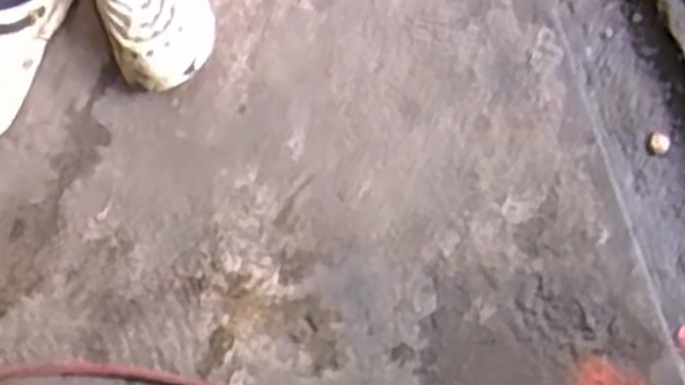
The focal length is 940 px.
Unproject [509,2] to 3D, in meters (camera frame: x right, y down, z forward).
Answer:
(0.209, -0.239, 1.195)

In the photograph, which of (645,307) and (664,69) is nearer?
(645,307)

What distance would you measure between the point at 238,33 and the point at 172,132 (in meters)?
0.157

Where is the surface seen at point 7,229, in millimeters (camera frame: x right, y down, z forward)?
(-425, 47, 1158)

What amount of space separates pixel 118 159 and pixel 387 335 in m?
0.409

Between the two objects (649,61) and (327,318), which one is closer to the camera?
(327,318)

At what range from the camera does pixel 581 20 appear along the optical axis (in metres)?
1.246

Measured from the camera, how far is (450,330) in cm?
111.6

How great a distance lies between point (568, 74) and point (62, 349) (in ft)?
2.344

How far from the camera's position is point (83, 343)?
112.8cm

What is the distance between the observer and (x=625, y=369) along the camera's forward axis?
3.634 feet

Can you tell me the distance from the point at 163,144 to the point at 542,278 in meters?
0.496

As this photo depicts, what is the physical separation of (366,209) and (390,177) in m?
0.052

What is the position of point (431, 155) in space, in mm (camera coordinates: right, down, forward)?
(108, -45, 1163)

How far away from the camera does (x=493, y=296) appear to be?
1124mm

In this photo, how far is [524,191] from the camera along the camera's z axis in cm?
115.1

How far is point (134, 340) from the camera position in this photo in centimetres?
113.0

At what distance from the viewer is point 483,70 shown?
1.187 metres

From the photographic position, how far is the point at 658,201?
1204 millimetres

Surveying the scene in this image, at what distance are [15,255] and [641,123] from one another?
81.0 centimetres
